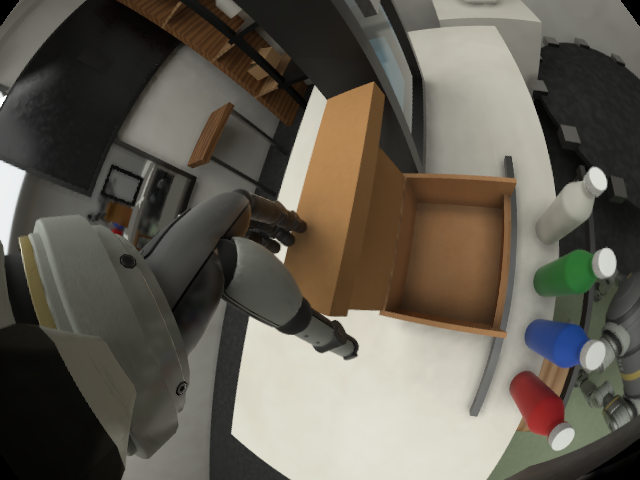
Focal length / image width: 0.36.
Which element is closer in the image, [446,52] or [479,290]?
[479,290]

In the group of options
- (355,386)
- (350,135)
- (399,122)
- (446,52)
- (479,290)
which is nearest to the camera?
(350,135)

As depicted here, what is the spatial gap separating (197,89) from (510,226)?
6.557 feet

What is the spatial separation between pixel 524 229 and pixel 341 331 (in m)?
0.449

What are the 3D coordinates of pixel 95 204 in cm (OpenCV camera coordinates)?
(-131.8, -20.8, 89.4)

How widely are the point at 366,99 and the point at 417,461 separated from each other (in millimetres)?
635

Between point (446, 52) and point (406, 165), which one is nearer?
point (406, 165)

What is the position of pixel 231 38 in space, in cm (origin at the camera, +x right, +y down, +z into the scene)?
(-37.5, -85.5, 66.8)

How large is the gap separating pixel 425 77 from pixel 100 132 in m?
1.637

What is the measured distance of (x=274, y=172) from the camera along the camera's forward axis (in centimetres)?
191.8

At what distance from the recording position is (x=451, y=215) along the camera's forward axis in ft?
1.357

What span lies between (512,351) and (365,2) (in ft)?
2.001

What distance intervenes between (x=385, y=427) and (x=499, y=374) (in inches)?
10.16

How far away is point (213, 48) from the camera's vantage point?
1.156 m

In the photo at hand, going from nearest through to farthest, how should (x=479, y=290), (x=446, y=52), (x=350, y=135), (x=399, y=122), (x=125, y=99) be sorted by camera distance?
(x=350, y=135) → (x=399, y=122) → (x=479, y=290) → (x=446, y=52) → (x=125, y=99)

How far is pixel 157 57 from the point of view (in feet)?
3.137

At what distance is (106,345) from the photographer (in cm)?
2.1

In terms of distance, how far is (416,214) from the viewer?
0.455 m

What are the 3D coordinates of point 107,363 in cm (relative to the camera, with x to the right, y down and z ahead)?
(-2.6, 1.5, 1.7)

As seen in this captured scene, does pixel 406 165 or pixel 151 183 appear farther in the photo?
pixel 151 183

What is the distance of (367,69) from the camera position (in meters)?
0.205

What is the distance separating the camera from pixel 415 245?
44.2 centimetres

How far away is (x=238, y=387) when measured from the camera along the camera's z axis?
0.604 meters
